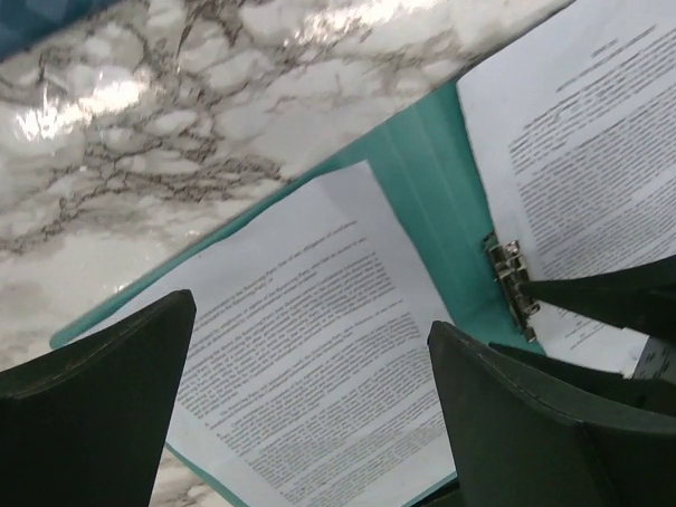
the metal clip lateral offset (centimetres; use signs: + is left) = -13.7
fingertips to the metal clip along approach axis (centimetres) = 12.6
